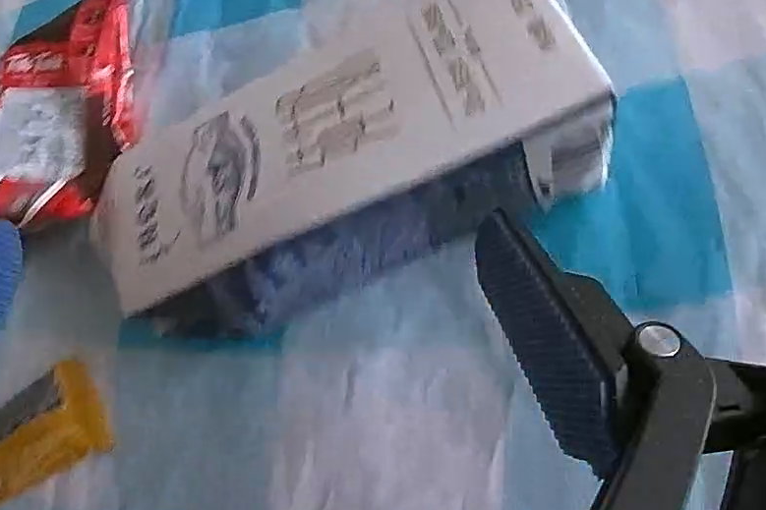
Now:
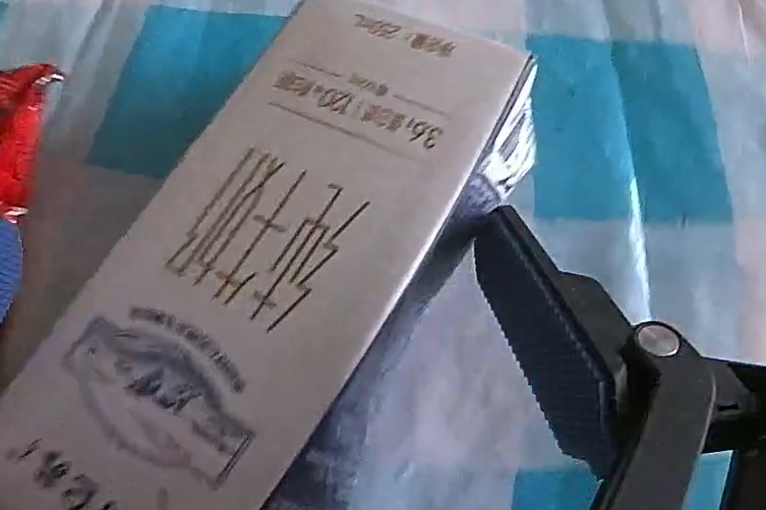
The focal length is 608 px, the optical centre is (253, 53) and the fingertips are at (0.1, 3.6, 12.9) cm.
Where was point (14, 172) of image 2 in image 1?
[118, 48]
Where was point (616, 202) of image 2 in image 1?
out of view
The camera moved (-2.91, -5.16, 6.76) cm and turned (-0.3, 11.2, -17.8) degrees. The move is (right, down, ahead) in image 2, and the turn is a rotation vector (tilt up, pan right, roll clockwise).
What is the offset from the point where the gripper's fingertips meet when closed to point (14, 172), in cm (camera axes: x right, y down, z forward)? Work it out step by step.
Match in image 1: (118, 48)
Lens distortion: large, but it mostly cancels out here
With the camera's turn undone = (118, 48) rotated by (0.3, -11.2, 17.8) degrees = (-3, -18)
Shift in y = -18 - 172 = -190 px
Pixels from centre = -18 - 53 = -71 px
Depth = (focal length * move down - pixels from centre * move ahead) / shift = (608 * (-5.16) - (-71) * 6.76) / (-190) = (-3137.28 - (-479.96)) / (-190) = -2657.32 / (-190) = 14.0 cm
Right of the camera ≈ -5.9 cm
Down from the camera ≈ 2.9 cm
Offset = (right, down, depth) - fingertips = (-5.9, 2.9, 14.0) - (0.1, 3.6, 12.9) = (-6.0, -0.7, 1.1) cm
Would the fingertips close on that exact spot? no
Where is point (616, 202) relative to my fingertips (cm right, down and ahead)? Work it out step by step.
Match in image 1: out of view, so can't triangulate
Depth by eye ≈ 12.1 cm
Right of the camera ≈ 8.5 cm
Down from the camera ≈ 3.5 cm
Offset = (right, down, depth) - fingertips = (8.5, 3.5, 12.1) - (0.1, 3.6, 12.9) = (8.4, -0.1, -0.8) cm
Would the fingertips close on that exact spot? no
